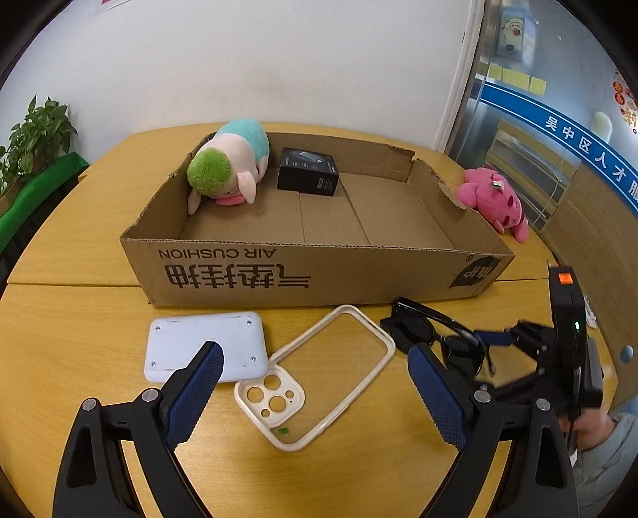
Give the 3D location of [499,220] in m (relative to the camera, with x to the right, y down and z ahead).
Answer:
(0.443, -0.132, 0.459)

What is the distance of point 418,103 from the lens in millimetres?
781

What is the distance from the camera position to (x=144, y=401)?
61 millimetres

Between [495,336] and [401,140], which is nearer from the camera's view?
[495,336]

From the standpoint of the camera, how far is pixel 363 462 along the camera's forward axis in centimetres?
15.4

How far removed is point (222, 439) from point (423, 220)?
0.44 m

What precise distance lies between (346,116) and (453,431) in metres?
1.02

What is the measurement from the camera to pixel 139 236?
0.18 metres

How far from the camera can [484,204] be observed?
479 mm

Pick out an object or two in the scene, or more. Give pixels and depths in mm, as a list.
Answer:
- phone case [319,375]: 206 mm

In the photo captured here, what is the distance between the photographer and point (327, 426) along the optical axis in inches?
6.74

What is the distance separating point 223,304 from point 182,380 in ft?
0.52

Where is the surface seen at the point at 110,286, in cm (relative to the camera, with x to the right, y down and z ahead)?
(-25.3, 1.5, 22.4)

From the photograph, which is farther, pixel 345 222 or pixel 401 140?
pixel 401 140

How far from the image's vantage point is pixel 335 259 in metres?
0.20

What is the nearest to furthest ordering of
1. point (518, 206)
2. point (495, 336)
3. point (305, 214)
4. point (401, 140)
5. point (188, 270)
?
point (188, 270)
point (495, 336)
point (305, 214)
point (518, 206)
point (401, 140)

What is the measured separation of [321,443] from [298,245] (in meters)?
0.16

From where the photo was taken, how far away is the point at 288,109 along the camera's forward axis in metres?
0.77
